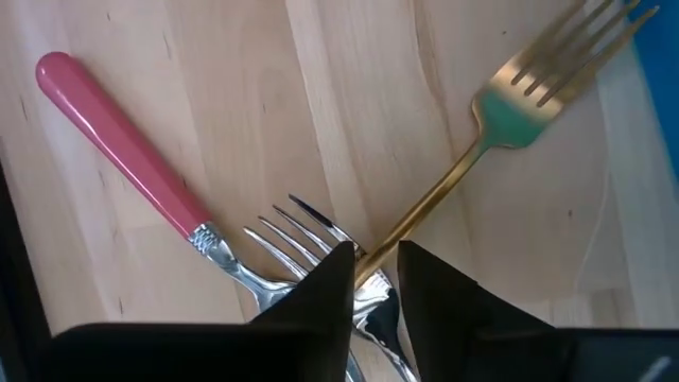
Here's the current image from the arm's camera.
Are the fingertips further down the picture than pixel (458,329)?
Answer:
No.
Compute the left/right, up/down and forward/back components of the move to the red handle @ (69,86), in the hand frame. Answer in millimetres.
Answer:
Should be 120 mm left, 49 mm up and 46 mm forward.
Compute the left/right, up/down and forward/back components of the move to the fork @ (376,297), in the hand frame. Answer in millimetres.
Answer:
Should be 2 mm right, 22 mm down and 7 mm forward.
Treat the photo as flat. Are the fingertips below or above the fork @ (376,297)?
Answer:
In the photo, the fingertips are above the fork @ (376,297).
